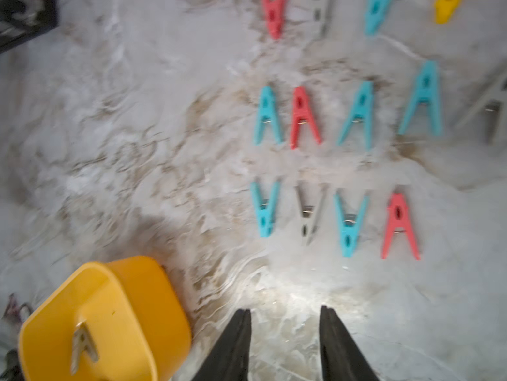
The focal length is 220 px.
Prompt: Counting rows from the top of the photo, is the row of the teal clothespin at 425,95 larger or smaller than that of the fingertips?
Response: smaller

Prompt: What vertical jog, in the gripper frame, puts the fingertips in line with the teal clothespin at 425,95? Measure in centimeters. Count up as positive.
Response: +7.5

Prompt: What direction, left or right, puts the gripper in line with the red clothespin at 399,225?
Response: right

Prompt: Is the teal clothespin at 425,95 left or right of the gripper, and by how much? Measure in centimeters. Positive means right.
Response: +11.2

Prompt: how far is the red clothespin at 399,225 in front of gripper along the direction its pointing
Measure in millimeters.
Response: 96

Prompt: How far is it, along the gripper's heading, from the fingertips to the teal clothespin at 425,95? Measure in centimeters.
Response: 13.0

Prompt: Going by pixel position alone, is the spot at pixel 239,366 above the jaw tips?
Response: no

